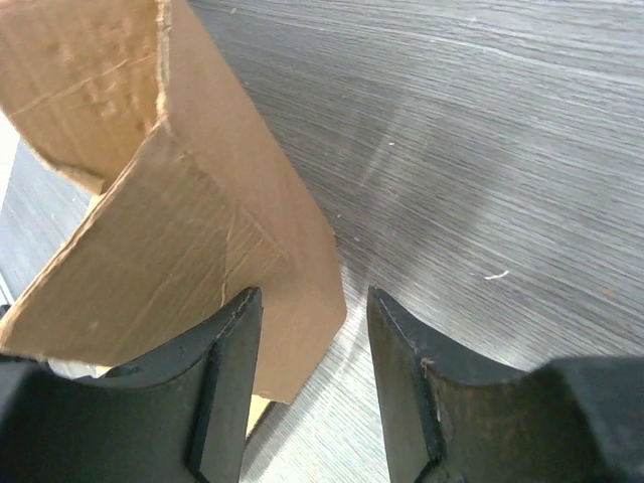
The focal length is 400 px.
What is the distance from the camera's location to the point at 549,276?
7.54 inches

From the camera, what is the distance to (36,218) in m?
0.59

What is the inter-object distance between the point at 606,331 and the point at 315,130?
0.687ft

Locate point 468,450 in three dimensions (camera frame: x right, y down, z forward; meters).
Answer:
(0.022, 0.030, 0.057)

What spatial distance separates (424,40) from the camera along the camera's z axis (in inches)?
9.40

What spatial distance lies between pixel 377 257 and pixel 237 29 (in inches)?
9.60

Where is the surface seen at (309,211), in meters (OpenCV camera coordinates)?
(-0.004, -0.019, 0.219)

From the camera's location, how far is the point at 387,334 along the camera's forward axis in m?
0.10

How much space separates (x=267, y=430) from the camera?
29.3 centimetres

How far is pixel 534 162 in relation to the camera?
19.9 centimetres

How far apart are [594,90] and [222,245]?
187mm

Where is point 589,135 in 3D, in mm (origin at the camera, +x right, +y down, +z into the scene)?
(129, -53, 185)

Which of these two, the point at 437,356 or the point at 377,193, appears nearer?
the point at 437,356

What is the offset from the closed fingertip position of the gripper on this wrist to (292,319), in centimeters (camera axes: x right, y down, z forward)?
(-0.9, 1.7, 3.7)

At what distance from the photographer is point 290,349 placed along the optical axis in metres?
0.21

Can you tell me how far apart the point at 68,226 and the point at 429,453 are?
1.897 ft

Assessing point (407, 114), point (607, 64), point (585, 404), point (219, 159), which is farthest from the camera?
point (407, 114)

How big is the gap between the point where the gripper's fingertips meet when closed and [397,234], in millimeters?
108

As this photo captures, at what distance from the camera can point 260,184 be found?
0.15 metres

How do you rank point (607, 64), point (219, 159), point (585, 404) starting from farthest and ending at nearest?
point (607, 64) → point (219, 159) → point (585, 404)

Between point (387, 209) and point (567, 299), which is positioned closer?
point (567, 299)

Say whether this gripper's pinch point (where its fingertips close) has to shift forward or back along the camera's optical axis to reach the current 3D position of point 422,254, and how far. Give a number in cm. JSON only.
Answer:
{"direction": "forward", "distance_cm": 8.2}

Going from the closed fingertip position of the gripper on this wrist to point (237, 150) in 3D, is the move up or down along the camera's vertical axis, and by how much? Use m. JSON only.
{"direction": "up", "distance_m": 0.051}

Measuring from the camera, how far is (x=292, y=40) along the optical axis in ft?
1.00

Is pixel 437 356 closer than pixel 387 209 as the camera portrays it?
Yes

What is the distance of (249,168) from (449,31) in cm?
16.6

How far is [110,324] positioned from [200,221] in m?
0.04
